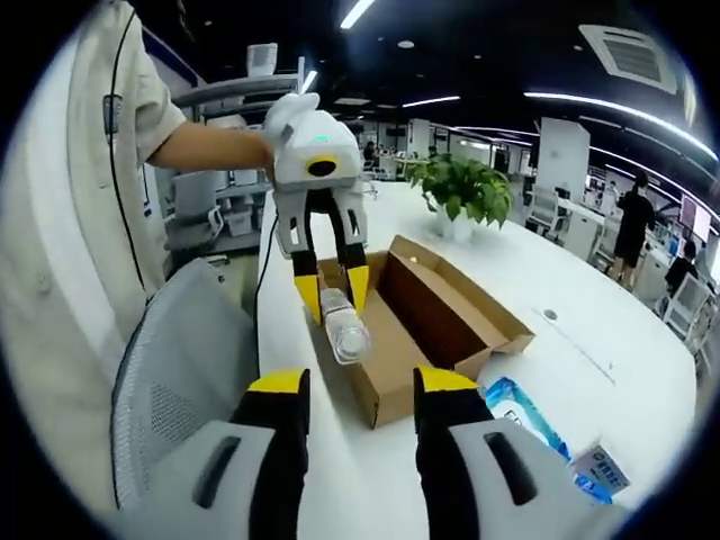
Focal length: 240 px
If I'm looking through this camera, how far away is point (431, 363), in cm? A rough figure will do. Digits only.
33
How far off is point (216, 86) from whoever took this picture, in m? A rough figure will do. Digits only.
1.52
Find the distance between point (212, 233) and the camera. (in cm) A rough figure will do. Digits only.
177
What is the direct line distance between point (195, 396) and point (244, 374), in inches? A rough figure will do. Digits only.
4
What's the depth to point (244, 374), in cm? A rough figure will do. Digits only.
31
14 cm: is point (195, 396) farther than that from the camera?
yep
